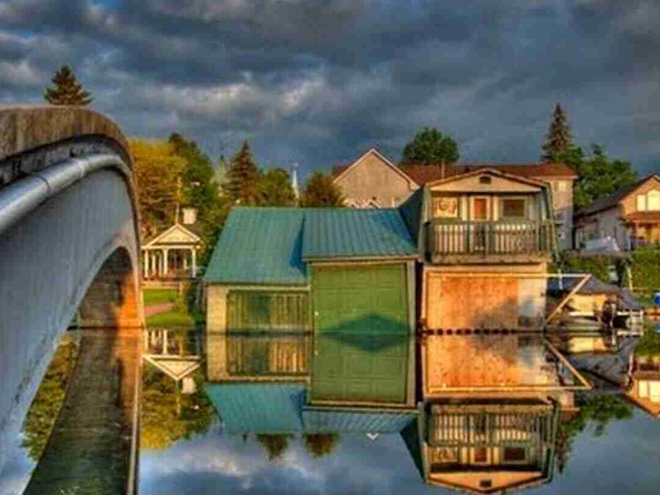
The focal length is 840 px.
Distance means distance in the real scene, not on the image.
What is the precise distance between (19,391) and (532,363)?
69.0 feet

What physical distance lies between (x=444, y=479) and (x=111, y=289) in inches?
585

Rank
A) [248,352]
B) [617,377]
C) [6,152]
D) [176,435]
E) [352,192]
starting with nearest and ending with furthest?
[6,152], [176,435], [617,377], [248,352], [352,192]

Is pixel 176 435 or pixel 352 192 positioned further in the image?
pixel 352 192

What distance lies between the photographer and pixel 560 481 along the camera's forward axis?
39.2 feet

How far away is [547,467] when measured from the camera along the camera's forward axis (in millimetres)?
12688

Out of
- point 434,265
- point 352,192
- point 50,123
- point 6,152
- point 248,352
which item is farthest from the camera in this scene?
point 352,192

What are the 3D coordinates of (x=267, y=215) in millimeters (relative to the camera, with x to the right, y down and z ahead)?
(-2864, -1472, 38479)

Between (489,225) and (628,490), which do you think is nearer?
(628,490)

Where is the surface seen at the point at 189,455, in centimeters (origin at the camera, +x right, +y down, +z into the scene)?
(-228, 337, 1354)

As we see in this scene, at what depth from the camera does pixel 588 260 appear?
52789mm

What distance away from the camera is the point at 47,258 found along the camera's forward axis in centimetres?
647

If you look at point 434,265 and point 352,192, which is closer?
point 434,265

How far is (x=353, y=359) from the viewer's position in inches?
1005

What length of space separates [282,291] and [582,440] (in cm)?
1946

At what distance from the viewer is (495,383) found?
20.4m

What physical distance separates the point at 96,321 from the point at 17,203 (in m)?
23.8

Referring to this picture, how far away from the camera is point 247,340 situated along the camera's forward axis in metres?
31.5

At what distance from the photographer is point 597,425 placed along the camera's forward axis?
52.2ft

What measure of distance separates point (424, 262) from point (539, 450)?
19478mm

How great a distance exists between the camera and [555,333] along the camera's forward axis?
113 feet

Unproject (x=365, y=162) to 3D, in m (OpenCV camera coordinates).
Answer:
(3.00, -7.25, 71.88)

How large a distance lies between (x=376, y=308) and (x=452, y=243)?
12.8 feet
